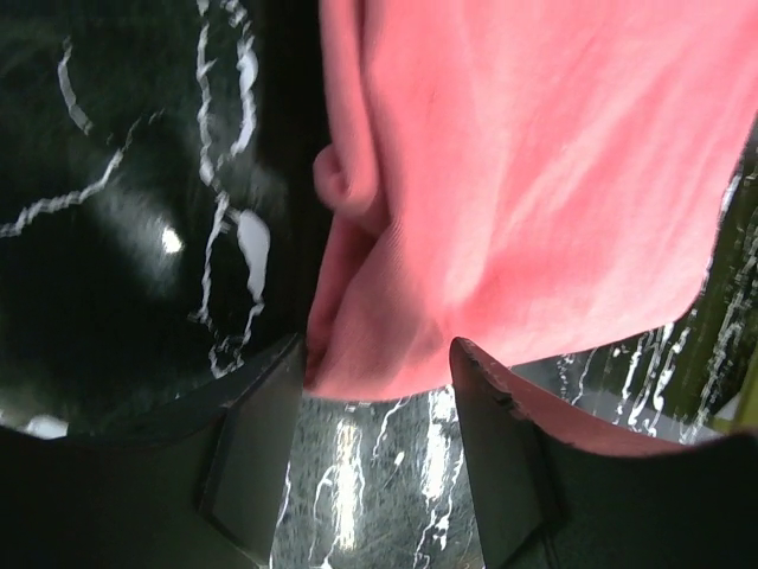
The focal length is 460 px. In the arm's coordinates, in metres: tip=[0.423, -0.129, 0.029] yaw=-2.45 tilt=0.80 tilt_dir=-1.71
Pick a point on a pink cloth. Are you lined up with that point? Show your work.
Pink cloth: pixel (522, 177)
Where the gripper would land if it went straight down: (374, 348)
Gap right in the image ≈ 0.061 m
Gap up in the image ≈ 0.051 m
Image right, in the arm's axes = (cos(yaw), sin(yaw)) = (cos(-2.45), sin(-2.45)) = (-0.770, -0.638)
Image up, in the arm's axes = (-sin(yaw), cos(yaw)) = (0.638, -0.770)
Move = gap right * image right + gap up * image up = 0.061 * (-0.770, -0.638) + 0.051 * (0.638, -0.770) = (-0.014, -0.078) m
Goal = tip + move = (0.423, -0.129) + (-0.014, -0.078) = (0.409, -0.207) m
Length of the move = sqrt((-0.014)^2 + (-0.078)^2) = 0.079 m
Lined up (within 0.02 m)? 0.079 >= 0.02, so no
